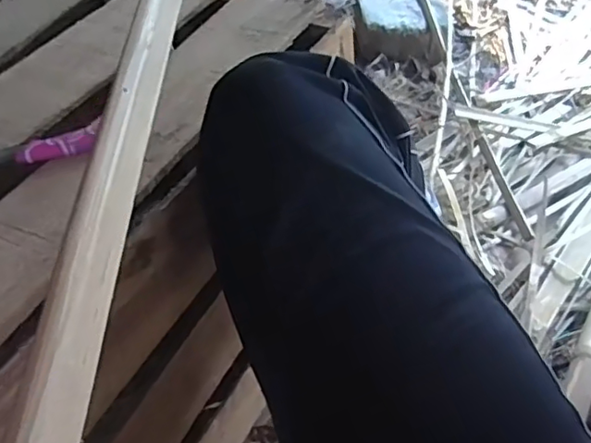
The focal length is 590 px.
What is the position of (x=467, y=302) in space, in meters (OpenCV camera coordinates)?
(0.099, 0.047, 0.328)

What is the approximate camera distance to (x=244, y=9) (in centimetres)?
57.6

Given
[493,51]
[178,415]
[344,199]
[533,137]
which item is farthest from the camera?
[493,51]

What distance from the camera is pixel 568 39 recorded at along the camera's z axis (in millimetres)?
1319

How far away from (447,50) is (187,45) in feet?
2.388

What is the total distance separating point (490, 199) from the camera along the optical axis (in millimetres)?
897

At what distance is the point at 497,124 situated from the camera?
1.001 metres

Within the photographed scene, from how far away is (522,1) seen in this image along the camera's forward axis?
4.738 feet

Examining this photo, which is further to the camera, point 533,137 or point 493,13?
point 493,13

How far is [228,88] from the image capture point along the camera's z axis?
0.367 metres

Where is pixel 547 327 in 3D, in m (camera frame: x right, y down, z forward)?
(0.339, 0.143, 0.757)

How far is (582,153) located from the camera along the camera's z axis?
961mm

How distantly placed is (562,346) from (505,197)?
0.245 m

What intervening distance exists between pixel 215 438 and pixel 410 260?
1.138ft

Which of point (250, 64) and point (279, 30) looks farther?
point (279, 30)

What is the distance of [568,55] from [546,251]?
65.0 centimetres

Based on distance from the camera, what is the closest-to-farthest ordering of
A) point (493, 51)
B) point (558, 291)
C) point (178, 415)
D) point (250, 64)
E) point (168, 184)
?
point (250, 64) → point (168, 184) → point (178, 415) → point (558, 291) → point (493, 51)

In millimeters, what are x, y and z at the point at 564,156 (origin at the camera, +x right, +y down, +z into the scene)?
(464, -112, 964)

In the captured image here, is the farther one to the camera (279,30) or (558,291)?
(558,291)

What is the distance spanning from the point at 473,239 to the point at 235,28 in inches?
18.52

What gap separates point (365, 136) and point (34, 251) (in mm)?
224

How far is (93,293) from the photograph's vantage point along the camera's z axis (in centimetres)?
14.5

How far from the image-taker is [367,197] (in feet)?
1.071
